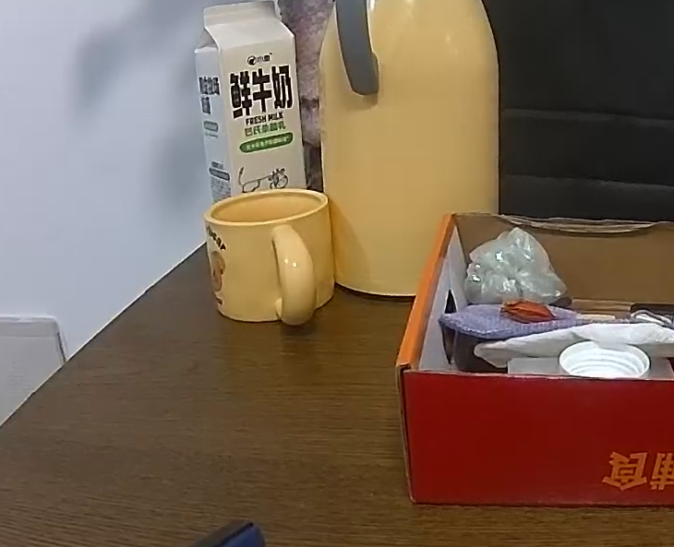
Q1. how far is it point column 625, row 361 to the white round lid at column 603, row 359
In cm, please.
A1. 1.0cm

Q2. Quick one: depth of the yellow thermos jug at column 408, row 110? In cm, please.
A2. 47.6cm

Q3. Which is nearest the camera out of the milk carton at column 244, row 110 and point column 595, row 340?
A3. point column 595, row 340

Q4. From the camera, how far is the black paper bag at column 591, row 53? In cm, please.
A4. 55.8cm

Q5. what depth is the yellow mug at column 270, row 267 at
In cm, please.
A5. 48.9cm

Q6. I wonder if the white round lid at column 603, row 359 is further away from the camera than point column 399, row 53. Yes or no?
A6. no

